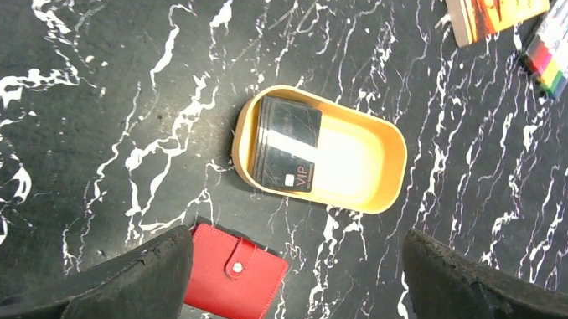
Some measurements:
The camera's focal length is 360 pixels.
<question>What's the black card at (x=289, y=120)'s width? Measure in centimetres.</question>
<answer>About 6.1cm</answer>
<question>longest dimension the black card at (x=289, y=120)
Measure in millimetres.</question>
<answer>About 87mm</answer>
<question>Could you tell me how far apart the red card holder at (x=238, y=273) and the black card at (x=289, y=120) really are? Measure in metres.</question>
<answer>About 0.159m</answer>
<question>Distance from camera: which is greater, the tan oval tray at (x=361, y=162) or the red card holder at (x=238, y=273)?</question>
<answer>The tan oval tray</answer>
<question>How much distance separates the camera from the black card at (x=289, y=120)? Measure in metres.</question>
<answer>About 0.359m</answer>
